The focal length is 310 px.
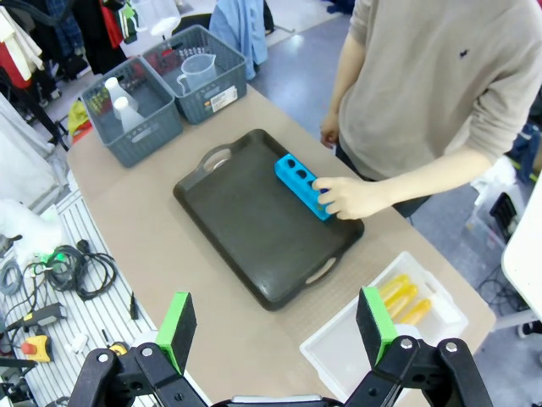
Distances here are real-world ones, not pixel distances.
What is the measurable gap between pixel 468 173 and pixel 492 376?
4.963 feet

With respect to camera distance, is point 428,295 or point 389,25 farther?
point 428,295

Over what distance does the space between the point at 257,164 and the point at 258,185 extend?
0.197 ft

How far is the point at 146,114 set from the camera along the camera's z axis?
868mm

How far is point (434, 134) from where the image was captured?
0.598 meters

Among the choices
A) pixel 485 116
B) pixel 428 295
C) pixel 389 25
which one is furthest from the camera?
pixel 428 295

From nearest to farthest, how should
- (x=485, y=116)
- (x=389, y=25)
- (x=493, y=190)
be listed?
(x=485, y=116), (x=389, y=25), (x=493, y=190)

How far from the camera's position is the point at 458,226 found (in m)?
1.611

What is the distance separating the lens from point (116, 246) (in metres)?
0.700

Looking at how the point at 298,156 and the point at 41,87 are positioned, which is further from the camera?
the point at 41,87

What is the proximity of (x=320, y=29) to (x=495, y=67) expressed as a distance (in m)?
2.490

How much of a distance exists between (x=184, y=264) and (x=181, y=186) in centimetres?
19.6

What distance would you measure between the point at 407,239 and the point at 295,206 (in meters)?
0.277

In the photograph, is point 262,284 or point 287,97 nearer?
point 262,284

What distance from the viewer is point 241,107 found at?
863mm

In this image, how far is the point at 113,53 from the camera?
1563 mm

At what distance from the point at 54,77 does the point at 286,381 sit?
133.24 inches

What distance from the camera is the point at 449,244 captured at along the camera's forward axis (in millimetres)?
1569

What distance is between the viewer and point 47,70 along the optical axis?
2.178 meters

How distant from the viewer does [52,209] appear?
0.902 meters

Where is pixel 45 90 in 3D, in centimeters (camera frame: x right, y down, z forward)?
(-207.5, -109.0, 212.4)

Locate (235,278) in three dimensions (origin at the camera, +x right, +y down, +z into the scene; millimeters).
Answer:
(-79, 150, 656)

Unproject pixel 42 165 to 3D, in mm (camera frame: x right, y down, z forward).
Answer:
(-1627, -309, 1747)
